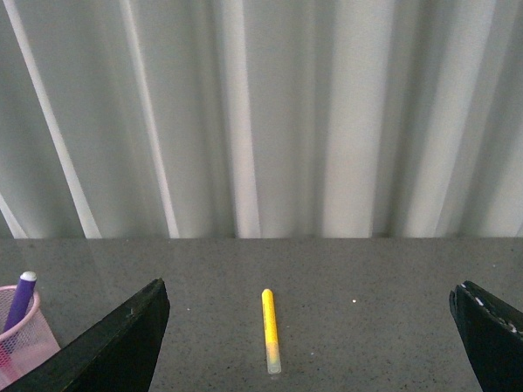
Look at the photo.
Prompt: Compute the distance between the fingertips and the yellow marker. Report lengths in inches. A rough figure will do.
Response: 14 inches.

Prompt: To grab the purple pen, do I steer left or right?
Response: Left.

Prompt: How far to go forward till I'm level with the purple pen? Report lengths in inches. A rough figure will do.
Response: 8 inches.

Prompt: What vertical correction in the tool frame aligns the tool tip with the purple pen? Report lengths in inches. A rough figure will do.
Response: 7 inches down.

